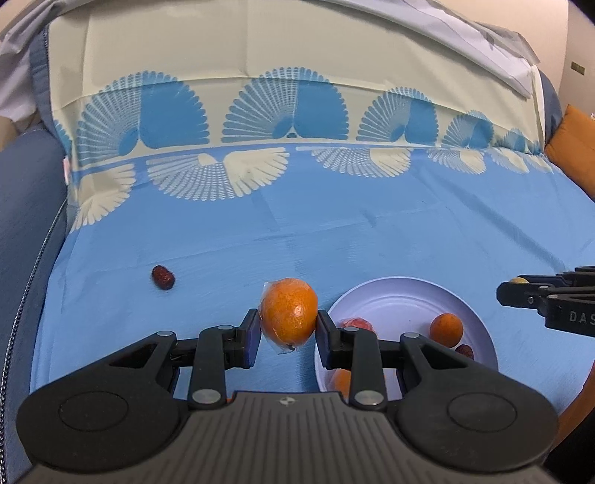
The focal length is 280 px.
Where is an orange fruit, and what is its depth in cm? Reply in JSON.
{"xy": [288, 308], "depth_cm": 14.2}
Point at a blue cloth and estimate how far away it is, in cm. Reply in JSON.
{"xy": [325, 226], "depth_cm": 40.2}
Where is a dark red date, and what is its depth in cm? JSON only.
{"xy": [164, 278], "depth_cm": 30.0}
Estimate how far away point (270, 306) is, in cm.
14.6
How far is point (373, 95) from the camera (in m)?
0.55
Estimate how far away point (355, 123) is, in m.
0.58
